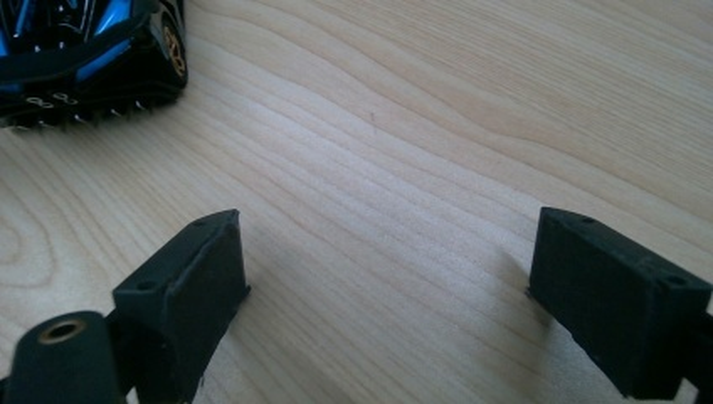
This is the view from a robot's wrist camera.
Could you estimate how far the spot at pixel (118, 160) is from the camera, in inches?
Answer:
4.8 inches
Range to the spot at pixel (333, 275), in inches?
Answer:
4.1 inches
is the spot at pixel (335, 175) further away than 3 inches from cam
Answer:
yes
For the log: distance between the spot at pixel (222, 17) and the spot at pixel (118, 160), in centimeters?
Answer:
8.0 centimeters
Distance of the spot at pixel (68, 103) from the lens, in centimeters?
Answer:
11.5 centimeters
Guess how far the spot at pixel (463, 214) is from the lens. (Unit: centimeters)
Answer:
11.4 centimeters
